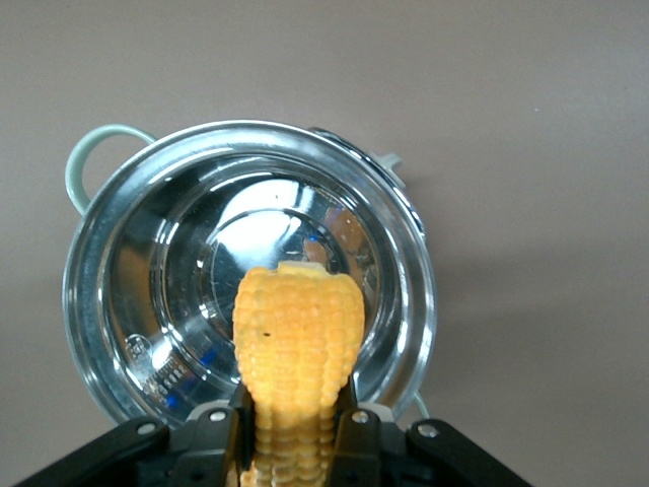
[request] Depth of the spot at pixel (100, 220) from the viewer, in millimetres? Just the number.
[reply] 251
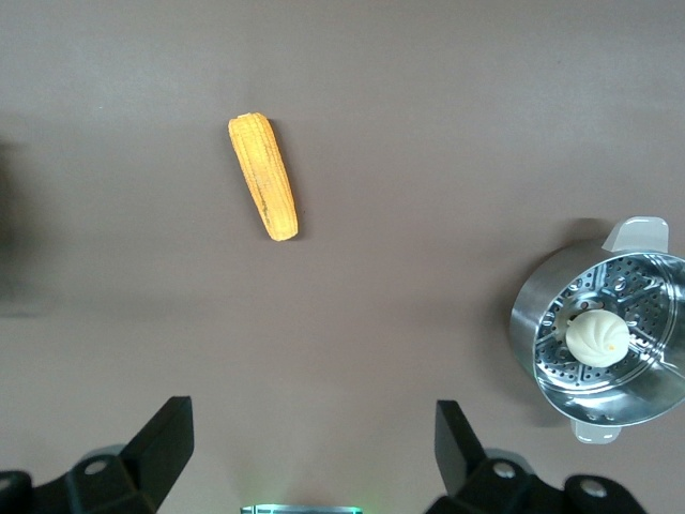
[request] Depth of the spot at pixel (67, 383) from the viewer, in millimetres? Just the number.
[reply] 605
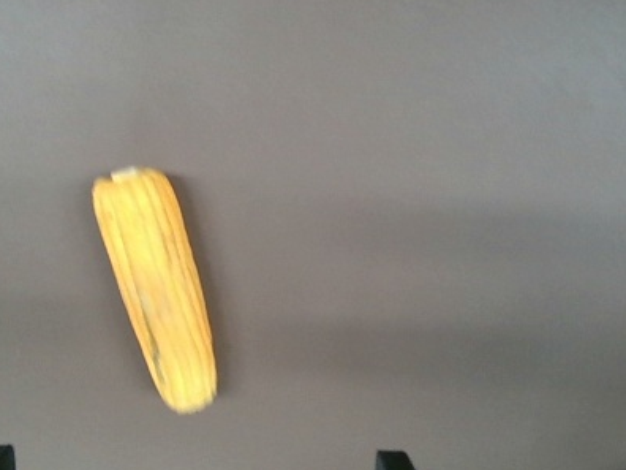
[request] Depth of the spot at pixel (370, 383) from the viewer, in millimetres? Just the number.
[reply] 425
